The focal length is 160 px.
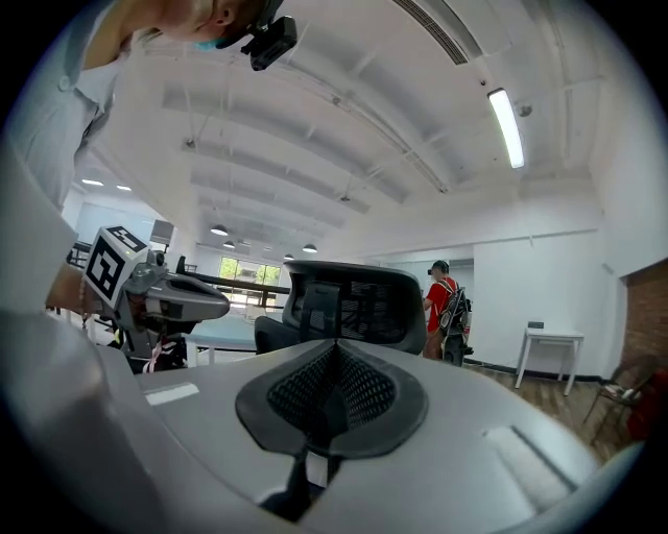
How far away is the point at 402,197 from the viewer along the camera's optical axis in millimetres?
3566

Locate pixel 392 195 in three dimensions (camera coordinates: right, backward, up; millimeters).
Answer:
(1366, -3423, 1642)

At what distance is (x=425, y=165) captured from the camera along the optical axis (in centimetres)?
234.5

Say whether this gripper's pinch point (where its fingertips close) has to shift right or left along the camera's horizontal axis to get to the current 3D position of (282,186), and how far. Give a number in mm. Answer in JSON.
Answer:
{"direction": "left", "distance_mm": 1354}

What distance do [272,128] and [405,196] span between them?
329.7 cm

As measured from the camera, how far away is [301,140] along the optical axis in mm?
2395

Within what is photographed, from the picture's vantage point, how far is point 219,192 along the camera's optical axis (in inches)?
147.33

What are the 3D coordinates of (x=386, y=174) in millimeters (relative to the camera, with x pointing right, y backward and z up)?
(1099, -3003, 1927)

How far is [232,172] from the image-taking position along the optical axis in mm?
3182

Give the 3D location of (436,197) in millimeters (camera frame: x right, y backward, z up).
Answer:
(2346, -3106, 1556)

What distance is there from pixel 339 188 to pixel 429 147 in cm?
220.5

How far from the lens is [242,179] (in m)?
3.47

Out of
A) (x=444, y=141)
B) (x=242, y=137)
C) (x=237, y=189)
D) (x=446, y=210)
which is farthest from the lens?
(x=237, y=189)

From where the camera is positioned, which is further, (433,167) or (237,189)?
(237,189)

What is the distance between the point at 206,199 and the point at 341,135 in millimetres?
4607

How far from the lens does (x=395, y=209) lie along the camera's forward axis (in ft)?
12.81

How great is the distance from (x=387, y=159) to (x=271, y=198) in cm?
323.1

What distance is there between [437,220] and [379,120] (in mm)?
2431

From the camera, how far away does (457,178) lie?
2.45 meters

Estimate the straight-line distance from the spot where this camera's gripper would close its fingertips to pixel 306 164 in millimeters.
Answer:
3729

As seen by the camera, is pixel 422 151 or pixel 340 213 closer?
pixel 422 151

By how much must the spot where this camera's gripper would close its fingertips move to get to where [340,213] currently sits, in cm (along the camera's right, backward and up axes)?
(17.8, -451.6, 161.7)

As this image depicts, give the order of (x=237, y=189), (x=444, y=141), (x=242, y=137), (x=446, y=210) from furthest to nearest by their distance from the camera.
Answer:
(x=237, y=189), (x=446, y=210), (x=242, y=137), (x=444, y=141)

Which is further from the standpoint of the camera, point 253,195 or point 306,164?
point 253,195

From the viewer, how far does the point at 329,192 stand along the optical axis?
12.379ft

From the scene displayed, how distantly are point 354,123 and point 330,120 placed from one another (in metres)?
0.40
